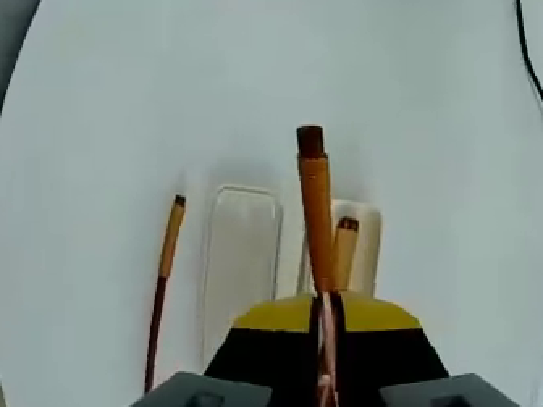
1. How far into the scene is the surface at x=320, y=280, counting from the camera?
[a] 6 cm
[b] 2 cm
[c] 3 cm
[d] 12 cm
[d] 12 cm
2. How far into the scene is the surface at x=429, y=307, counting from the camera?
[a] 13 cm
[b] 27 cm
[b] 27 cm
3. camera to the surface at x=506, y=68 distance pls
[a] 30 cm
[b] 6 cm
[c] 14 cm
[d] 3 cm
[a] 30 cm
4. How far away from the viewer does the surface at x=351, y=306 sit?
[a] 16 cm
[b] 10 cm
[c] 6 cm
[d] 4 cm
[b] 10 cm
5. Taking depth into account, what's the distance between the surface at x=429, y=307 and the surface at x=152, y=247?
[a] 11 cm
[b] 23 cm
[c] 51 cm
[b] 23 cm
